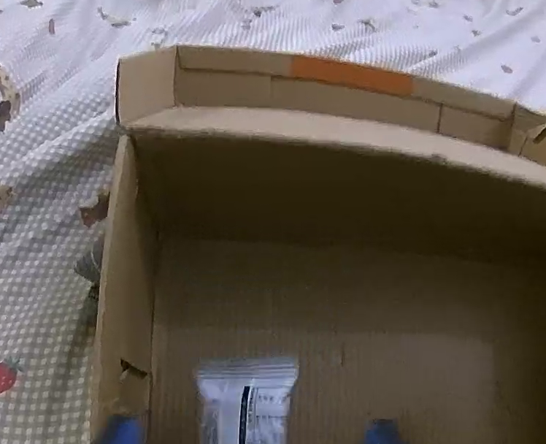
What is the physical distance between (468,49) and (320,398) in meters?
0.58

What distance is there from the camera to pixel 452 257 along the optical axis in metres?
0.27

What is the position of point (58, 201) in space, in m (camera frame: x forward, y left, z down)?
(0.314, 0.161, -0.021)

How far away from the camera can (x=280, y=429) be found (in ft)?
0.69

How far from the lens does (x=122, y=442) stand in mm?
92

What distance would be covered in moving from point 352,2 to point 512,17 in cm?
33.5

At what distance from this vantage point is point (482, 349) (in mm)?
252

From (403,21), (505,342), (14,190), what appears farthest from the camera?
(403,21)

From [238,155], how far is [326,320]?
115 mm

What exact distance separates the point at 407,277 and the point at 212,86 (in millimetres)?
194

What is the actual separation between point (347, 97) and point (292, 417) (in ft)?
0.78

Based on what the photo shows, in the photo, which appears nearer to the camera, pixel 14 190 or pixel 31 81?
pixel 14 190

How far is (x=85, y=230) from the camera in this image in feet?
1.01

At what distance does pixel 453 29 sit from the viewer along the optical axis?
0.69 metres

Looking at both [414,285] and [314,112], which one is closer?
[414,285]

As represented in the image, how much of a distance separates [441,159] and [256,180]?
0.08 meters

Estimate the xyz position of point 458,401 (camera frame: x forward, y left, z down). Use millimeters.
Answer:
(236, -113, 101)

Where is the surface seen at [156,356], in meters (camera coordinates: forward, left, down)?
(0.225, 0.062, 0.070)

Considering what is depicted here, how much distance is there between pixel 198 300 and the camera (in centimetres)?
24.1

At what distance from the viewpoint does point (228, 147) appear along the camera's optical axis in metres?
0.17

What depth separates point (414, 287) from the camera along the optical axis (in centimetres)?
26.2

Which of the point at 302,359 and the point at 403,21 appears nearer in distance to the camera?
the point at 302,359

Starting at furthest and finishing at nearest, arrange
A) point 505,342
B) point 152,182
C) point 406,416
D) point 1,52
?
point 1,52
point 505,342
point 406,416
point 152,182
